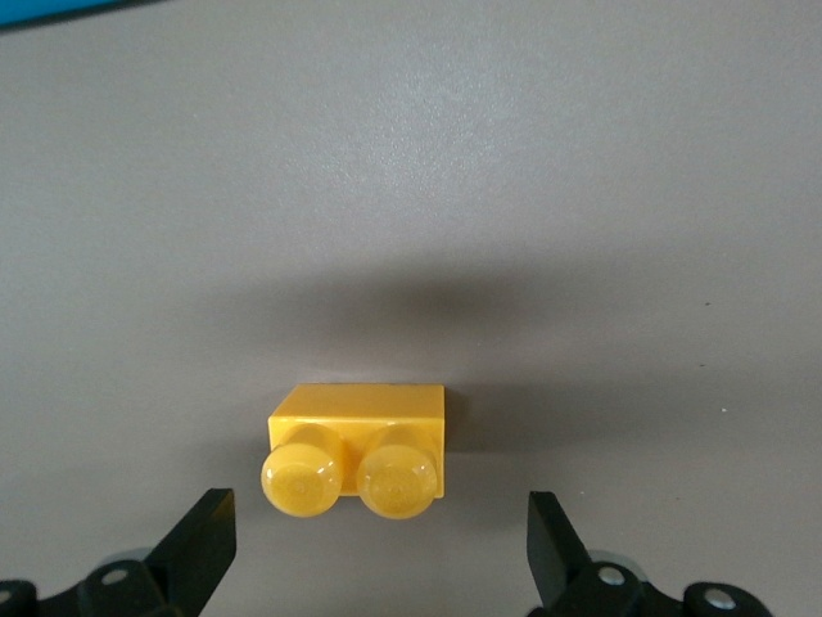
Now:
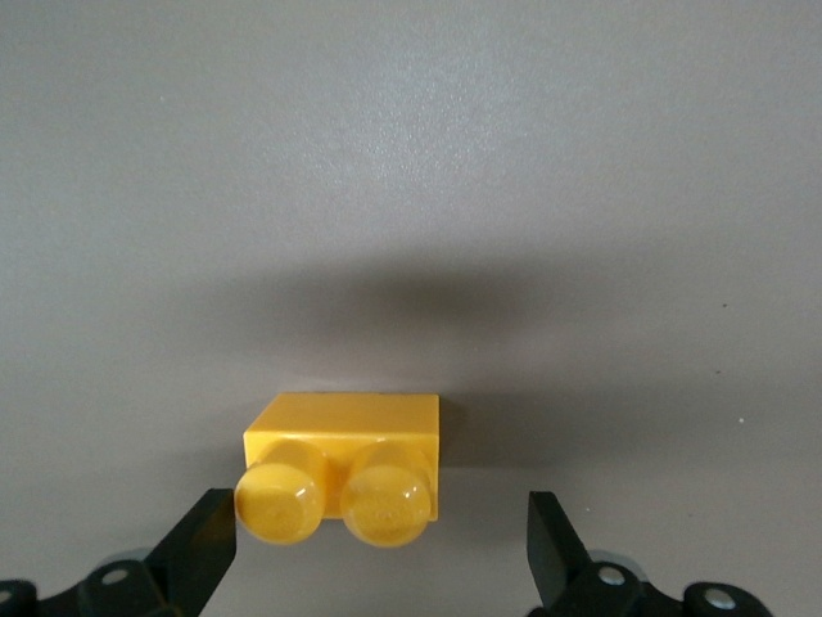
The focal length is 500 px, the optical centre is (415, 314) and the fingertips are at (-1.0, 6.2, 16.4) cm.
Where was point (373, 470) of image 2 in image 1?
[386, 449]
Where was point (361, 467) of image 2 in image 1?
[375, 447]
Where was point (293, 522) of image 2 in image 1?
[314, 496]
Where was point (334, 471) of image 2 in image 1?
[350, 451]
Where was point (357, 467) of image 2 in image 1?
[371, 447]
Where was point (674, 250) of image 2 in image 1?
[661, 253]
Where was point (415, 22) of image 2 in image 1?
[424, 47]
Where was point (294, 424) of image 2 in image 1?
[313, 411]
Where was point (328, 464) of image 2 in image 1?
[344, 446]
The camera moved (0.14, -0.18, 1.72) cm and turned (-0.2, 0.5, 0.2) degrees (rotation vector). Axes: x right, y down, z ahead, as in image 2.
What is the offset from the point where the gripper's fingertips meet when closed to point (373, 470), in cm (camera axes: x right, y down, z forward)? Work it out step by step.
Same point in image 1: (386, 449)
Lens distortion: small
Corrected for the turn = (386, 449) rotated by (0.2, -0.5, -0.2) degrees = (382, 447)
Parallax in y = 447 − 470 = -23 px
Pixels from centre = 447 − 314 = 133 px
Depth = (focal length × move down − pixels from centre × move ahead) / parallax = (500 × (-0.18) − 133 × 1.72) / (-23) = (-90 − 228.76) / (-23) = -318.76 / (-23) = 13.9 cm
Right of the camera = (x − centre x) × depth / focal length = (373 − 415) × 13.9 / 500 = -1.2 cm
Down from the camera = (y − centre y) × depth / focal length = (470 − 314) × 13.9 / 500 = 4.3 cm
From the fingertips = (right, down, depth) − fingertips = (-1.2, 4.3, 13.9) − (-1.0, 6.2, 16.4) = (-0.2, -1.9, -2.5) cm
Between the fingers? no
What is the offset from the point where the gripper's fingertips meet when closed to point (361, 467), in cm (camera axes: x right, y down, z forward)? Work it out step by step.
Same point in image 1: (375, 447)
Lens distortion: small
Corrected for the turn = (375, 447) rotated by (0.2, -0.5, -0.2) degrees = (371, 445)
Parallax in y = 445 − 467 = -22 px
Pixels from centre = 445 − 314 = 131 px
Depth = (focal length × move down − pixels from centre × move ahead) / parallax = (500 × (-0.18) − 131 × 1.72) / (-22) = (-90 − 225.32) / (-22) = -315.32 / (-22) = 14.3 cm
Right of the camera = (x − centre x) × depth / focal length = (361 − 415) × 14.3 / 500 = -1.5 cm
Down from the camera = (y − centre y) × depth / focal length = (467 − 314) × 14.3 / 500 = 4.4 cm
From the fingertips = (right, down, depth) − fingertips = (-1.5, 4.4, 14.3) − (-1.0, 6.2, 16.4) = (-0.5, -1.8, -2.1) cm
Between the fingers? no
